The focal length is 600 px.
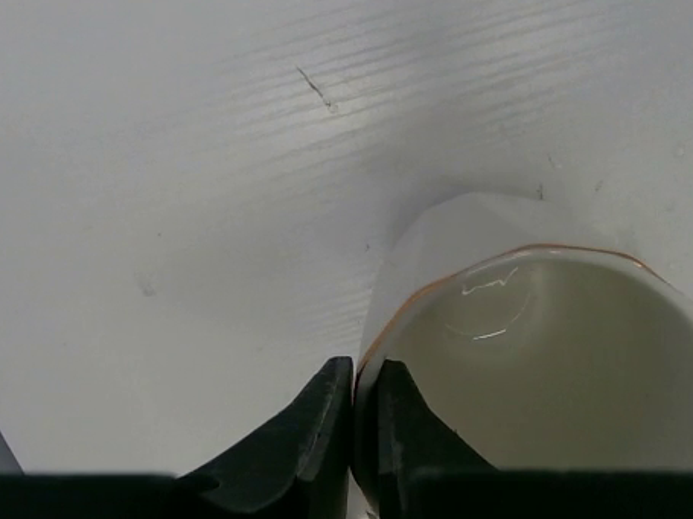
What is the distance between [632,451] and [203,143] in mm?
181

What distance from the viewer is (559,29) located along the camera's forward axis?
202 millimetres

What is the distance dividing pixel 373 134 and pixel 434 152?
0.023 meters

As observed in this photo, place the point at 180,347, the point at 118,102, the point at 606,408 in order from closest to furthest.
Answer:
the point at 606,408, the point at 118,102, the point at 180,347

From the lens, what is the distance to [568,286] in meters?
0.203

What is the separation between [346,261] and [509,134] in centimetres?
7.7

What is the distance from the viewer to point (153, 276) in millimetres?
249

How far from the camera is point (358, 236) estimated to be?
0.232 metres

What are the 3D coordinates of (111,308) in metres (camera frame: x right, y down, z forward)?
(-0.098, 0.021, 0.256)

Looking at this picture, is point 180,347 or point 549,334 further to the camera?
point 180,347

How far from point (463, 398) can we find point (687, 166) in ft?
0.381

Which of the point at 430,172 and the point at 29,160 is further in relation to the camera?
the point at 29,160

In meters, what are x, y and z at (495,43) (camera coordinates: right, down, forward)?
(0.051, -0.074, 0.206)

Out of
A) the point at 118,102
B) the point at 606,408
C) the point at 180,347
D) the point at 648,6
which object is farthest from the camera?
the point at 180,347

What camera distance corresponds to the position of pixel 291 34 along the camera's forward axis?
0.215 metres

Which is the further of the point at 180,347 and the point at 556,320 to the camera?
the point at 180,347

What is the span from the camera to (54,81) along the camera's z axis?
0.232 meters

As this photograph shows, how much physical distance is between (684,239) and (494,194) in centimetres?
7.4

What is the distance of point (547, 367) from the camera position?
0.658 feet

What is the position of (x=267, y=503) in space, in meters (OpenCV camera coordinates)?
(-0.008, 0.026, 0.062)

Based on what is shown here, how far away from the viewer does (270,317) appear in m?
0.248

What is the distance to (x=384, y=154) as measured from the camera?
0.222m

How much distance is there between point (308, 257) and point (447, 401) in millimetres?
78
